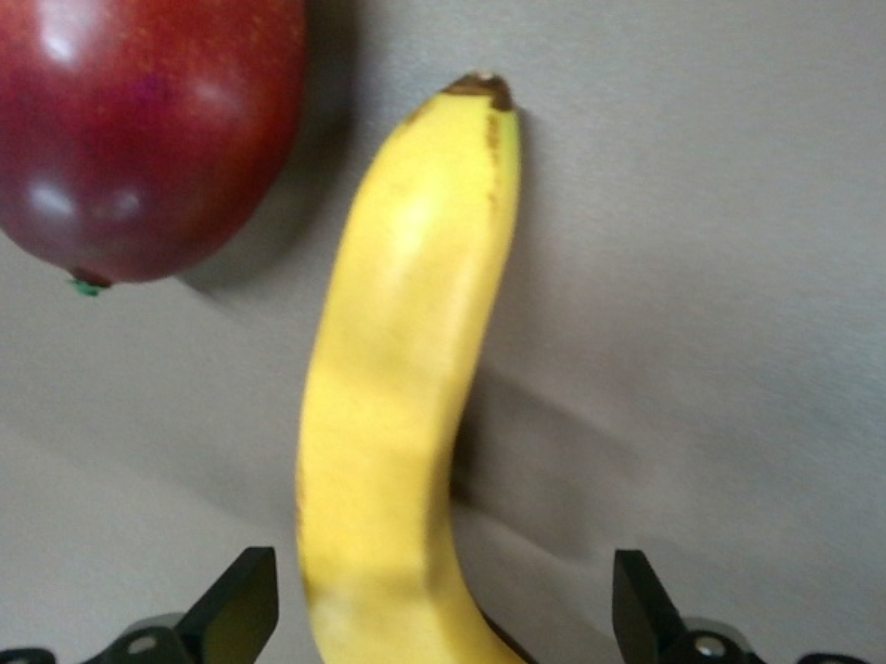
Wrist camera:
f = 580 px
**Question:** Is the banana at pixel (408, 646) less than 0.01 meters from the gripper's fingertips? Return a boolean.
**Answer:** False

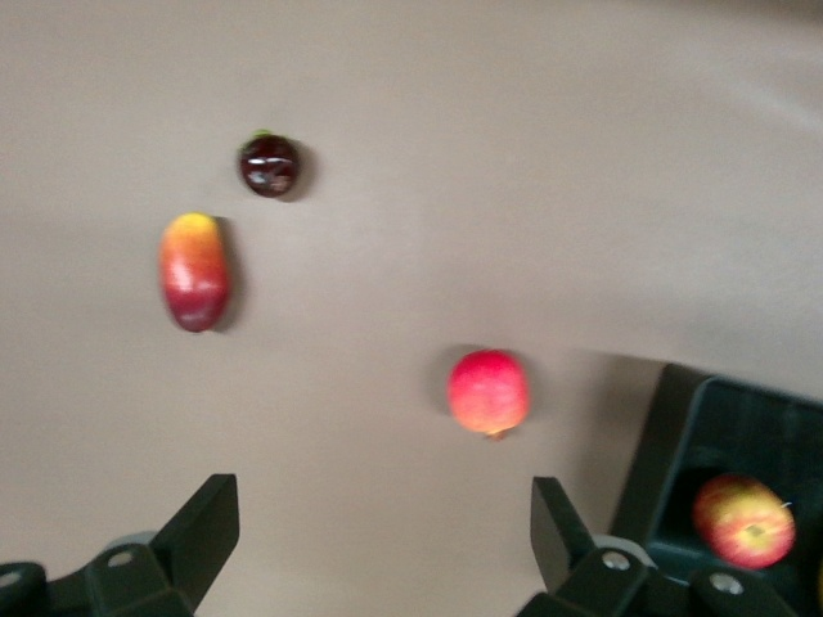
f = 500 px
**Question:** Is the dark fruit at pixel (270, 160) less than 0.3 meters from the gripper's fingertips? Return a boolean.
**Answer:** False

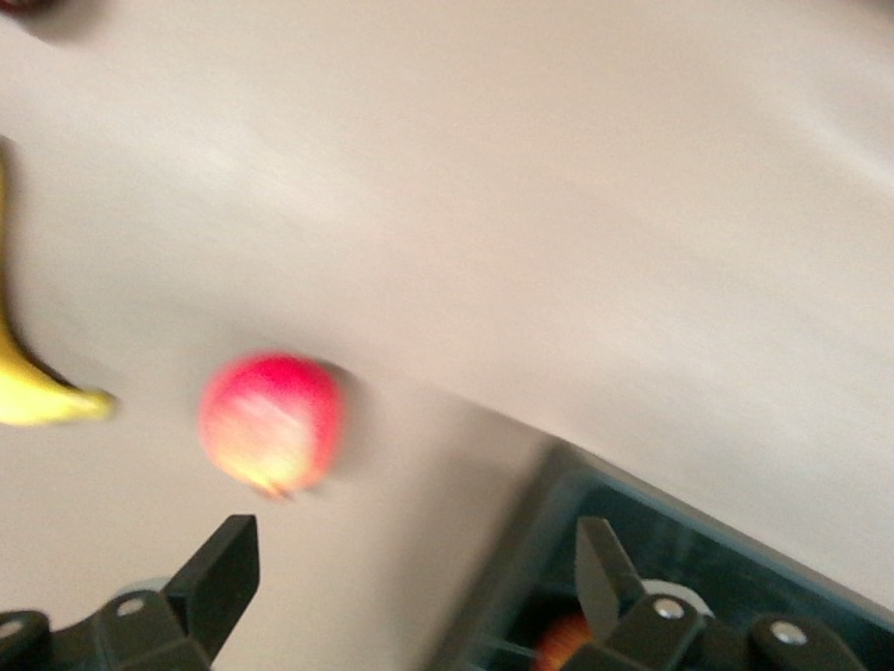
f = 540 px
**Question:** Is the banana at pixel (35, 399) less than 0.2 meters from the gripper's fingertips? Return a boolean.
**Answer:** False

